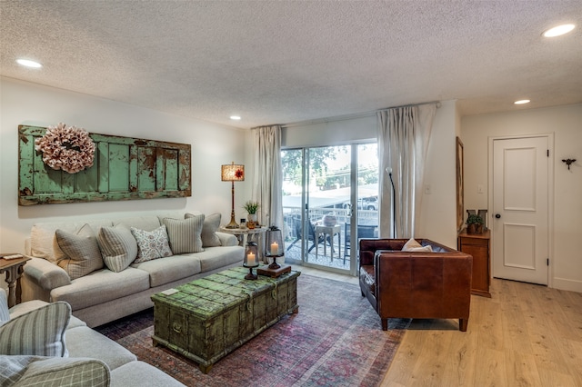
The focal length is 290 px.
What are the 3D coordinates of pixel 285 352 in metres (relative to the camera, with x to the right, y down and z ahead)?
(-0.05, 1.28, 2.35)

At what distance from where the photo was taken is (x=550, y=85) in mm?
3045

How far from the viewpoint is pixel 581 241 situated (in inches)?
146

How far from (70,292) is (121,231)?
2.65ft

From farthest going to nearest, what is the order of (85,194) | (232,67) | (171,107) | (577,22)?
(171,107)
(85,194)
(232,67)
(577,22)

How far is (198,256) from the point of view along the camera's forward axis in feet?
11.6

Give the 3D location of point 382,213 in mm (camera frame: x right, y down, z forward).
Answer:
(1247, 267, 3988)

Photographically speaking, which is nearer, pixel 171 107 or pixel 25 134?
pixel 25 134

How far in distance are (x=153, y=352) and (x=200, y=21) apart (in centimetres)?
247

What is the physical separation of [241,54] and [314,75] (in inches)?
30.1

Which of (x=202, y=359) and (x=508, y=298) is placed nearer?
(x=202, y=359)

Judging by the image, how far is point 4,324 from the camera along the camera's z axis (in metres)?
1.07

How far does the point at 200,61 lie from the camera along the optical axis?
245 centimetres

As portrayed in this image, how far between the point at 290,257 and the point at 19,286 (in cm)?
351

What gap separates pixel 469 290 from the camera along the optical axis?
2600mm

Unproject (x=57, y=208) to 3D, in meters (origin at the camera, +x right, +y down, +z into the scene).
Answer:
(-2.51, 0.16, 3.15)

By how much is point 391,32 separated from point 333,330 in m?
2.49

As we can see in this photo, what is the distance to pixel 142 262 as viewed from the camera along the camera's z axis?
3.17m

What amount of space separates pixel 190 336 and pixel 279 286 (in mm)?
918

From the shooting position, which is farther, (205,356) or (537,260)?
(537,260)

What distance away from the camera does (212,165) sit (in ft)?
15.9

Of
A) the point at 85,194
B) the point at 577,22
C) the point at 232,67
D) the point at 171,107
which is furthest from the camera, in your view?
the point at 171,107

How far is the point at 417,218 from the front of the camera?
373 cm
